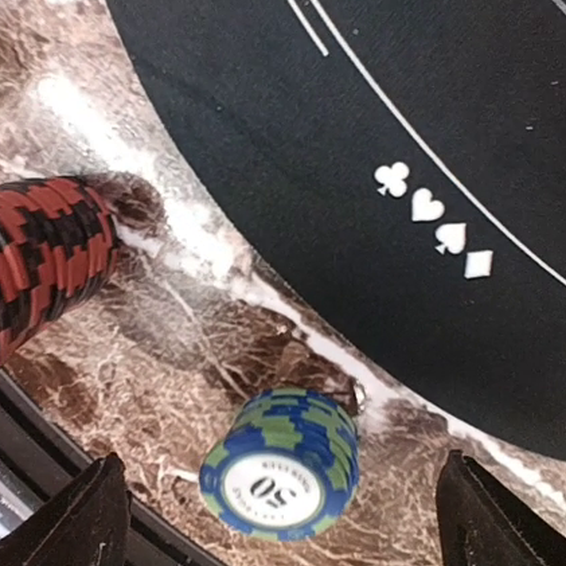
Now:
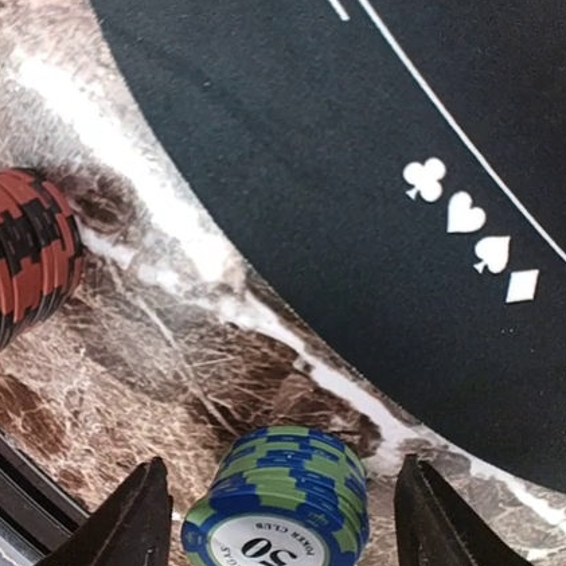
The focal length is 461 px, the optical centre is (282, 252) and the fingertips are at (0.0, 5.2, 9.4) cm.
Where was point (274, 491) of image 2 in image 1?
[277, 434]
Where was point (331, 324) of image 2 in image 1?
[321, 298]
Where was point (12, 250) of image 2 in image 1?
[67, 239]
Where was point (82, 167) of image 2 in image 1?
[118, 175]
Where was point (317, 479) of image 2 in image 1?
[312, 426]
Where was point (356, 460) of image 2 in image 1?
[348, 418]
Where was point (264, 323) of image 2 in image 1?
[267, 299]
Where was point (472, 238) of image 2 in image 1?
[433, 225]
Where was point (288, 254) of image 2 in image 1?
[285, 242]
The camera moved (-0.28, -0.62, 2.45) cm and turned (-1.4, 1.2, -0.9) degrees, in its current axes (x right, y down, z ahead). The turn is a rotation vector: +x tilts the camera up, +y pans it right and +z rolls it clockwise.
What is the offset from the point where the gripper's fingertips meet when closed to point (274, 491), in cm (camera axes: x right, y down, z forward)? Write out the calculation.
Match in image 1: (277, 434)
Lens distortion: too large to triangulate
Depth ~ 8.4 cm
Right of the camera ~ -0.2 cm
Down from the camera ~ 4.8 cm
From the fingertips = (right, down, depth) - fingertips = (-0.2, 4.8, 8.4) - (0.0, 5.2, 9.4) = (-0.2, -0.4, -1.0) cm
Between the fingers? yes
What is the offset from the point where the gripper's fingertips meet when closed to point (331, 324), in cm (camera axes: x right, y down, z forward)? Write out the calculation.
Match in image 1: (321, 298)
Lens distortion: small
Corrected for the turn = (321, 298) rotated by (1.4, -1.2, 0.9) degrees = (311, 287)
Parallax in y = 287 - 324 = -37 px
Pixels from centre = 287 - 252 = 35 px
Depth = (focal length * move down - pixels from centre * move ahead) / parallax = (461 * (-0.62) - 35 * 2.45) / (-37) = (-285.82 - 85.75) / (-37) = -371.57 / (-37) = 10.0 cm
Right of the camera = (x - centre x) * depth / focal length = (331 - 282) * 10.0 / 461 = 1.1 cm
Down from the camera = (y - centre y) * depth / focal length = (324 - 252) * 10.0 / 461 = 1.6 cm
From the fingertips = (right, down, depth) - fingertips = (1.1, 1.6, 10.0) - (0.0, 5.2, 9.4) = (1.1, -3.6, 0.6) cm
Between the fingers? no
